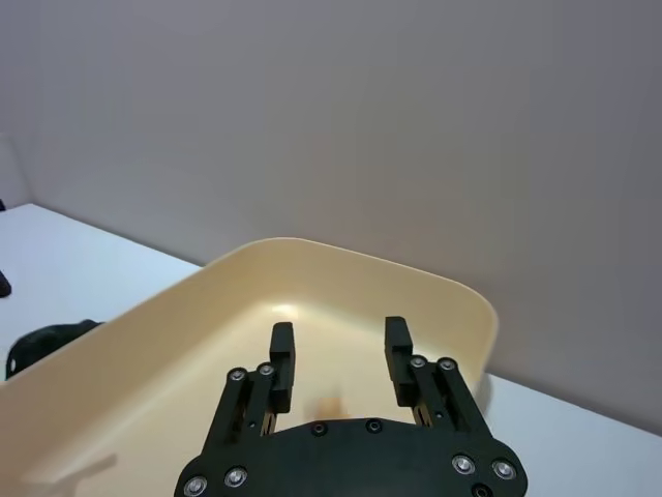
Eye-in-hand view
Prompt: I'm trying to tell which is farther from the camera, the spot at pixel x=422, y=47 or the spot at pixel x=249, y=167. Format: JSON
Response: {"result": "spot at pixel x=249, y=167"}

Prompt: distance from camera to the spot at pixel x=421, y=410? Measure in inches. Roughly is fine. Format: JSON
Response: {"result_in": 5}

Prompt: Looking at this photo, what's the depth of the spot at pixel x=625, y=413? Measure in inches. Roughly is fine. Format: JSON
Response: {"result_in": 12}

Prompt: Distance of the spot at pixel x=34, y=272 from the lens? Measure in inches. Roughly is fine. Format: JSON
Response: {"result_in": 20}

